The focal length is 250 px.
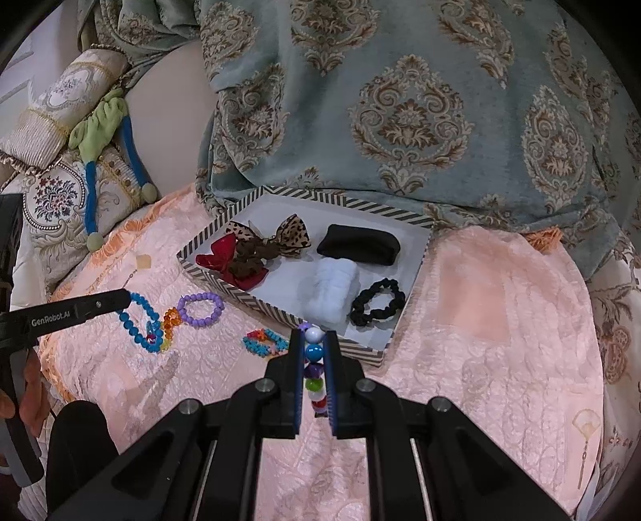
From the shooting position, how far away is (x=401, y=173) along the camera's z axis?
14.29 inches

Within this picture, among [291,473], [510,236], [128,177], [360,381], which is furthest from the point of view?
[128,177]

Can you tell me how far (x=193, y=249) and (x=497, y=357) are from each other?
44.4cm

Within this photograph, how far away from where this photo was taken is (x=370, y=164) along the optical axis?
1.228ft

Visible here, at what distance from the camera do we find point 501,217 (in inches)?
12.05

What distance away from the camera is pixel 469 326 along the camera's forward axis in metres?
0.229

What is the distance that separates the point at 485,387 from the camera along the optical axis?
0.174m

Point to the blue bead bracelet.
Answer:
(138, 327)

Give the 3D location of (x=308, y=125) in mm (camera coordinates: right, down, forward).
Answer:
(-3, -273, 394)

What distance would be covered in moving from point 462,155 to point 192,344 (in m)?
0.477

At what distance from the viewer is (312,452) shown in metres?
0.164

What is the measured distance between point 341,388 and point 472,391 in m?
0.192

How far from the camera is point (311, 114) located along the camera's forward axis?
15.03 inches

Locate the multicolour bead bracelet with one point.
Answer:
(314, 352)

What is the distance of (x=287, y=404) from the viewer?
69 mm

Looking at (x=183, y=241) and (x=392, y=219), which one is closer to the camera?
(x=392, y=219)

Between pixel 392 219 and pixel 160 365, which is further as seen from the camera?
pixel 392 219

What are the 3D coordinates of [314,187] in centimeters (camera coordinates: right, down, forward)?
(0.8, -15.7, 42.8)

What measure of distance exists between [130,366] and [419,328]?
0.352 metres
